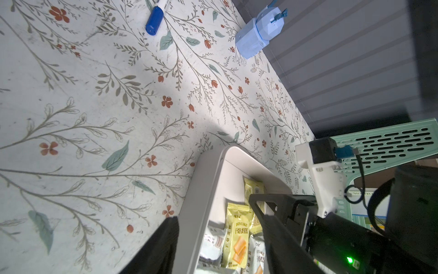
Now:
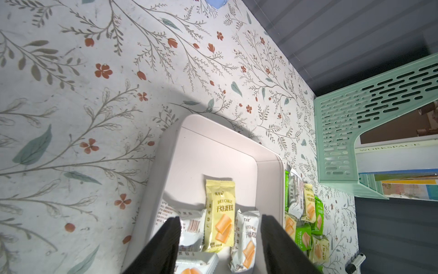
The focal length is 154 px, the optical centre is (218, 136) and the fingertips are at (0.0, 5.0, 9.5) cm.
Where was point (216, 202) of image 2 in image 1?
[235, 224]
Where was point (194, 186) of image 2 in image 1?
[218, 206]
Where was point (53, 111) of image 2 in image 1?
[131, 130]
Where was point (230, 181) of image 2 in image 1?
[245, 206]
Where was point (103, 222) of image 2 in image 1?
[153, 228]
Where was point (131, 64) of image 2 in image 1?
[186, 98]
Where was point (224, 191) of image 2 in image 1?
[241, 215]
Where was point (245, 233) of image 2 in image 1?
[256, 257]
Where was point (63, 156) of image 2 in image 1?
[133, 167]
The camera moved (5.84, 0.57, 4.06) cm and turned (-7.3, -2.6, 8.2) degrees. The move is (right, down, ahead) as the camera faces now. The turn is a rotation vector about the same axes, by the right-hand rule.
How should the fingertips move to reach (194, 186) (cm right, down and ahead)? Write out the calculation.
Match in image 1: (218, 206)
Lens distortion: small
Without the rotation = (218, 206) rotated by (7.3, 2.6, -8.2) degrees = (233, 183)
Parallax in x = 233 - 194 = 39 px
Pixels from centre = 233 - 218 = 15 px
Depth = (focal length * move right - pixels from centre * move ahead) / parallax = (154 * 5.84 - 15 * 4.06) / 39 = (899.36 - 60.9) / 39 = 838.46 / 39 = 21.5 cm
Right of the camera ~ -3.3 cm
Down from the camera ~ 6.5 cm
Offset = (right, down, depth) - fingertips = (-3.3, 6.5, 21.5) - (0.0, 5.0, 9.5) = (-3.3, 1.5, 12.0) cm
Between the fingers? no
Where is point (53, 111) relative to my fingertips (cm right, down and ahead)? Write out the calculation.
Match in image 1: (131, 130)
Lens distortion: small
Without the rotation = (131, 130) rotated by (7.3, 2.6, -8.2) degrees = (138, 122)
Parallax in x = 138 - 53 = 85 px
Pixels from centre = 138 - 218 = -80 px
Depth = (focal length * move right - pixels from centre * move ahead) / parallax = (154 * 5.84 - (-80) * 4.06) / 85 = (899.36 - (-324.8)) / 85 = 1224.16 / 85 = 14.4 cm
Right of the camera ~ -15.5 cm
Down from the camera ~ -2.2 cm
Offset = (right, down, depth) - fingertips = (-15.5, -2.2, 14.4) - (0.0, 5.0, 9.5) = (-15.5, -7.2, 4.9) cm
Between the fingers? no
